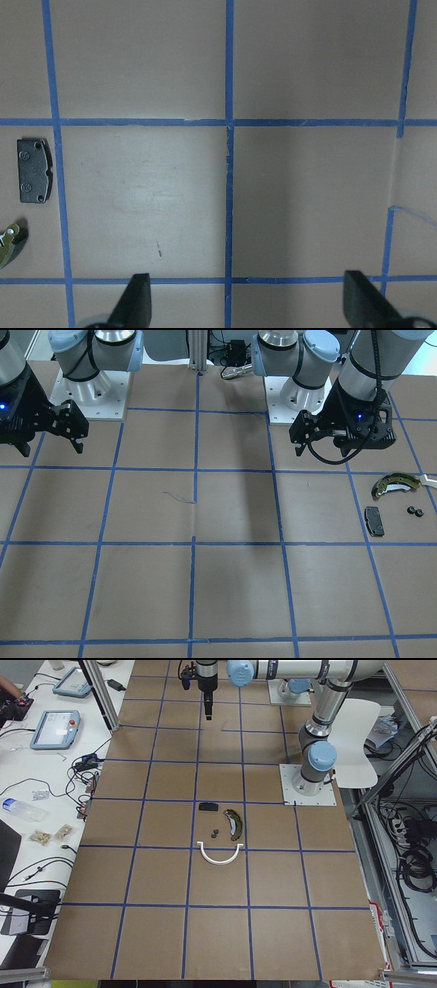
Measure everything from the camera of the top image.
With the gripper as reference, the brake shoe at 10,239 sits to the left.
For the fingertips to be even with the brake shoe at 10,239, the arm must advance 27.3 centimeters.
